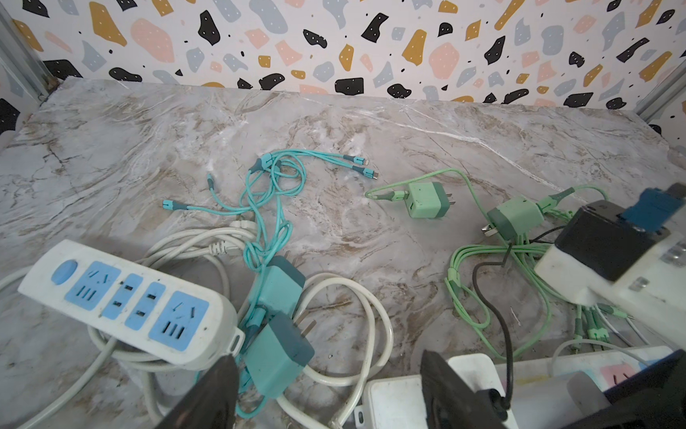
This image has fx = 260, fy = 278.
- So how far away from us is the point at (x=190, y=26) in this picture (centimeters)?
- 41.0 cm.
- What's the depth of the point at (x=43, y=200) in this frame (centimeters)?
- 28.7 cm.
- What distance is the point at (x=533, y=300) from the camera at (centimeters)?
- 30.5 cm.
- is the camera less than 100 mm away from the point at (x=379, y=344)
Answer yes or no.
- No.
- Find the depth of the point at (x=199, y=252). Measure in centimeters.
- 27.2 cm.
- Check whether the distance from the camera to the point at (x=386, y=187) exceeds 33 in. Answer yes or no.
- No.
